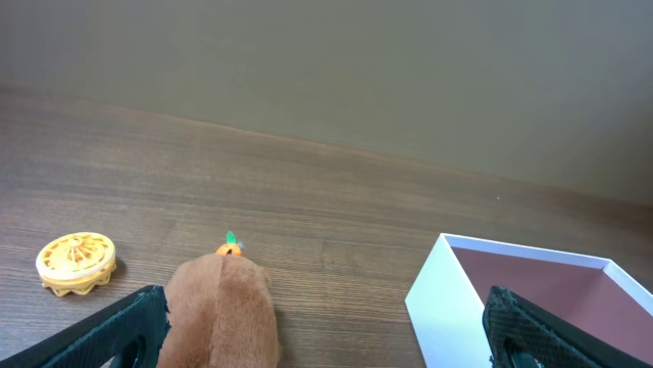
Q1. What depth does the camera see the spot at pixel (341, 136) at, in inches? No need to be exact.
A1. 24 in from the camera.

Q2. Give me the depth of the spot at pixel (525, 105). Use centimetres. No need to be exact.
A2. Roughly 62 cm.

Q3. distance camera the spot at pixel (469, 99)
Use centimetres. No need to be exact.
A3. I'd estimate 60 cm.

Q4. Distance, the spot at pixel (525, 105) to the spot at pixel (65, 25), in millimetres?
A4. About 779 mm apart.

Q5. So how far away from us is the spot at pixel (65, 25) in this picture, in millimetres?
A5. Its depth is about 489 mm.

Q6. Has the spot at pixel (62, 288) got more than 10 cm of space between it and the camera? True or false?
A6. True

